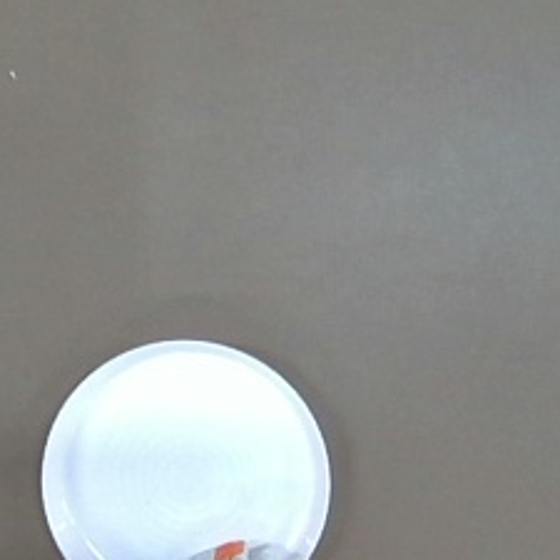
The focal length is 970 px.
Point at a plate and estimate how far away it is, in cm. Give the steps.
Position in the image: (185, 449)
Opposite edges: (43, 482), (329, 482)
Apparent size = 329 - 43 = 286 px
Physical size: about 18.3 cm
Depth = focal length * physical size / apparent size = 970 * 18.3 / 286 = 62.1 cm
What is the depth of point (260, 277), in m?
0.616
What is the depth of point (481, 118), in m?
0.602
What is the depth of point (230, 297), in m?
0.618
